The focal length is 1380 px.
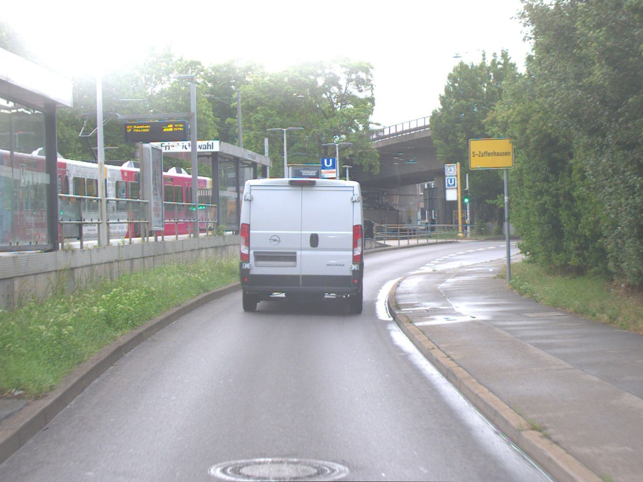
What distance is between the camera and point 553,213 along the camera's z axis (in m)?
26.6

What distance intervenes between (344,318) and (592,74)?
5.65 meters

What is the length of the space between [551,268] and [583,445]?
2081 cm

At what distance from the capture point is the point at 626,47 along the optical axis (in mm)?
16614

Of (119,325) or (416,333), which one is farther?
(416,333)

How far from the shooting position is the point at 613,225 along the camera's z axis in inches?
894

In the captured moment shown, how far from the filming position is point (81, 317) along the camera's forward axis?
15.7 m

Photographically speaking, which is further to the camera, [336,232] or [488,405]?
[336,232]

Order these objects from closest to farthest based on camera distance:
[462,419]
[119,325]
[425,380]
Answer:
1. [462,419]
2. [425,380]
3. [119,325]

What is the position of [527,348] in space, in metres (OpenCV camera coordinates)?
(2.24, 1.16, 14.94)

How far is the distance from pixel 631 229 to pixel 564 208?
4987 millimetres

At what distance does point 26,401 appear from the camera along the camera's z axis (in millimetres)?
10526

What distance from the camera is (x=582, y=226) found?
25.4 metres

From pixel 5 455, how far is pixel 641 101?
12346 mm

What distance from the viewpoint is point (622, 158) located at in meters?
19.8

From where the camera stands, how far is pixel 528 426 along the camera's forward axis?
31.4 feet

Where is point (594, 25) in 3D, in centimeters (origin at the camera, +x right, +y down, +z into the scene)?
(353, -277, 1778)

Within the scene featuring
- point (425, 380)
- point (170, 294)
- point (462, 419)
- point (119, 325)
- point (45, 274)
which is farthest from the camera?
point (170, 294)

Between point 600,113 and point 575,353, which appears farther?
point 600,113

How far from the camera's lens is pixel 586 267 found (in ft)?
85.5

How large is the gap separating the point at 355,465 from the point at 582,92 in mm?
11369

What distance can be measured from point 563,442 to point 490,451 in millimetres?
612

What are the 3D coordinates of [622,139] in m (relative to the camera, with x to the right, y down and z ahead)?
(4.16, -1.40, 19.03)
